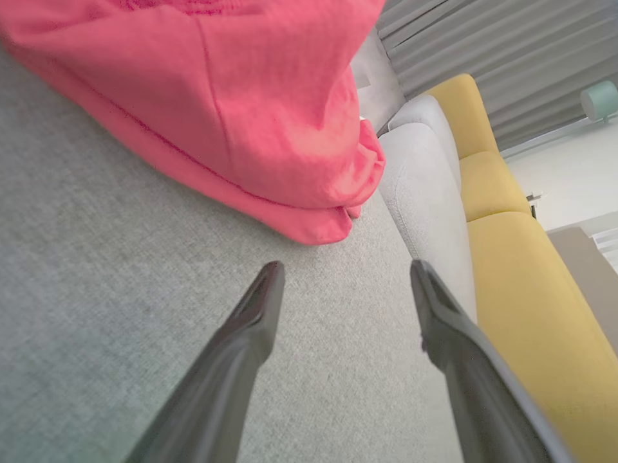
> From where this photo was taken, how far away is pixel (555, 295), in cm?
91.0 cm.
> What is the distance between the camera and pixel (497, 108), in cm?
312.0 cm.
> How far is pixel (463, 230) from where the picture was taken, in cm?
114.1 cm.
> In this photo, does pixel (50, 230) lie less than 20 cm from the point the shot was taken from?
Yes.
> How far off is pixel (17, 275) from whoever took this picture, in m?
0.099 m.
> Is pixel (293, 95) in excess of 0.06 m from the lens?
Yes.
